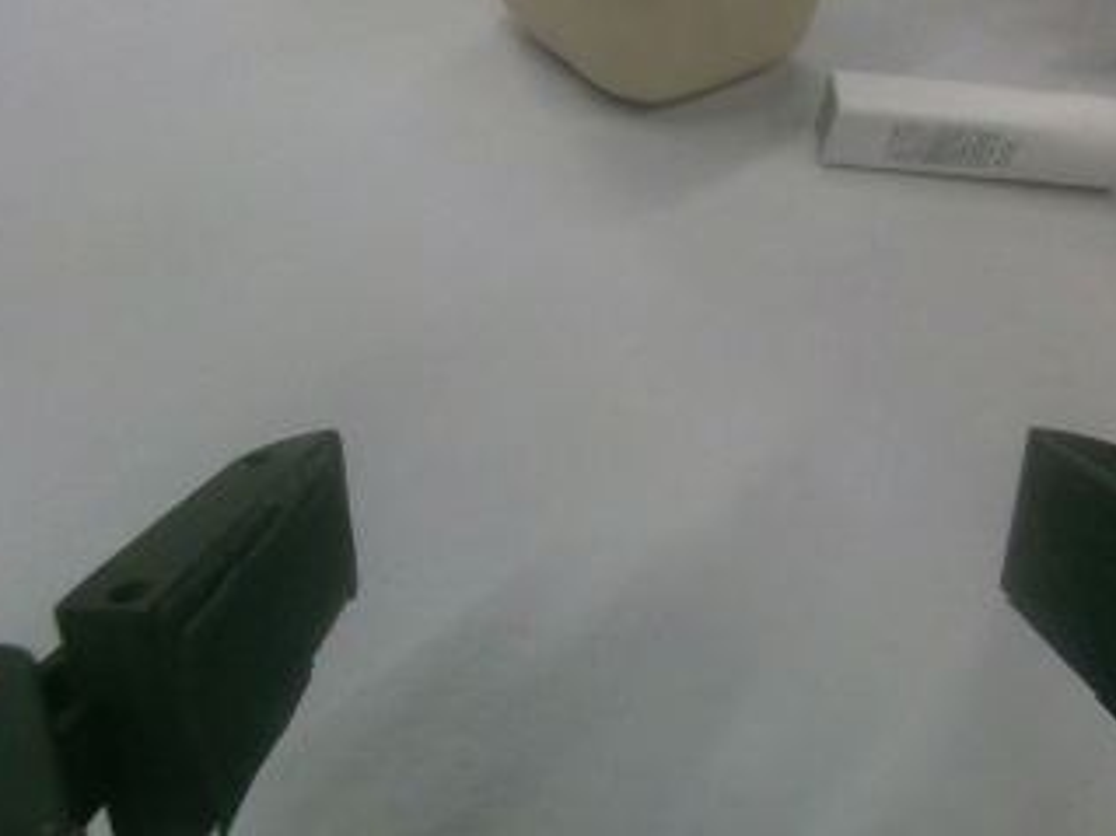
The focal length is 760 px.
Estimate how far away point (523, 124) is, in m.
0.219
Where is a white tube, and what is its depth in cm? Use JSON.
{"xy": [897, 124], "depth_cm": 20.5}
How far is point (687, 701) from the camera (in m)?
0.128
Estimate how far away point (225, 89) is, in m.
0.218
